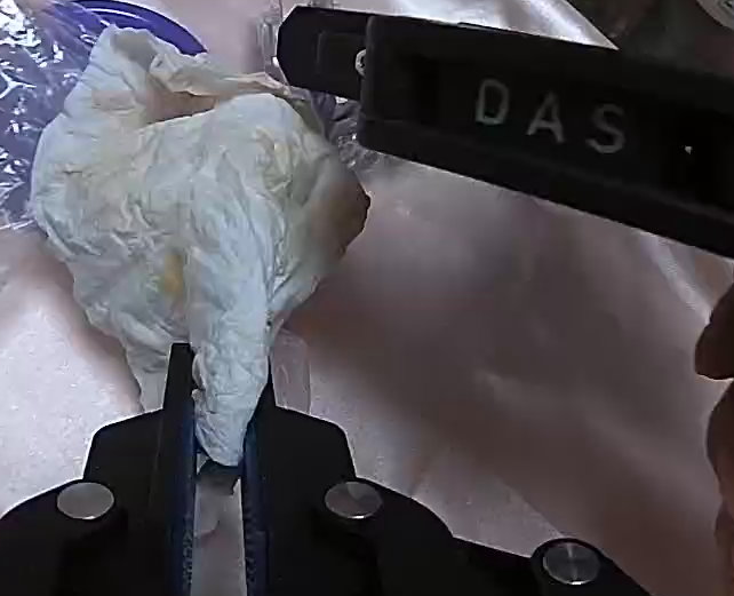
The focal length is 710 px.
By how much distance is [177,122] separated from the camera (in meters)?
0.136

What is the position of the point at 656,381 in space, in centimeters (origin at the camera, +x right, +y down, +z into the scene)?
(8.8, 2.7, 19.9)

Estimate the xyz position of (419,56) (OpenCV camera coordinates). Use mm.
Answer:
(8, -32, 92)

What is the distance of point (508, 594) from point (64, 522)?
53 millimetres

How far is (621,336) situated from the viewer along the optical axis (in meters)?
0.201

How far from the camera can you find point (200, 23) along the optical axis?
0.195 m

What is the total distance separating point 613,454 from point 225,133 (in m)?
0.134

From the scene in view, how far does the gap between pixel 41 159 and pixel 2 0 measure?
0.141 feet

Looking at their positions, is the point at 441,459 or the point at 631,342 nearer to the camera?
the point at 441,459

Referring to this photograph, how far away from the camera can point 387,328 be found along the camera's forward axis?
17.5cm

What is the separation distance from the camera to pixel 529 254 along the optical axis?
202 mm

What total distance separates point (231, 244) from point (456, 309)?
7.9 centimetres

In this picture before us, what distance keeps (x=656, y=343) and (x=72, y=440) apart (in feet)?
0.541

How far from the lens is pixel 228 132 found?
0.441 ft

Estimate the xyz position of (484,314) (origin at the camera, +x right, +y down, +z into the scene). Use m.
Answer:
(0.032, 0.005, 0.188)

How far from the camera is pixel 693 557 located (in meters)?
0.181

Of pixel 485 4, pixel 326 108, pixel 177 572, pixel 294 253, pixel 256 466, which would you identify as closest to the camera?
pixel 177 572

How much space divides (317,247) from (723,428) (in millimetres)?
90

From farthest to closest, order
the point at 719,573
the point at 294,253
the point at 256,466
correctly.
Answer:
the point at 719,573
the point at 294,253
the point at 256,466

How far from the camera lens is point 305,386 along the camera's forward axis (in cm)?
15.7

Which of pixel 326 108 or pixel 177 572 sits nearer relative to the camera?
pixel 177 572

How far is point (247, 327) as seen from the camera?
4.63 inches

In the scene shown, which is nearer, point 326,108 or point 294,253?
point 294,253
